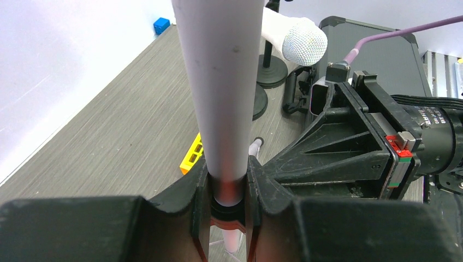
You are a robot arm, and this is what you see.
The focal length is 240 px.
If this image were projected onto a thin translucent screen, which side of the white microphone would the yellow block seen at [195, 151] seem to be on, right or left, to someone standing beside the projector? Left.
With y growing downward, would a filter keeping objects whose y is smaller than the y of the white microphone keep the yellow block seen at [195, 151]? No.
If the white microphone were spun around to face directly away from the yellow block seen at [195, 151], which side of the picture would it be facing, left or right? Right.
A list sorted from nearest to farthest from the camera puts the white microphone before the yellow block seen at [195, 151]. Is that order correct or wrong? Correct.
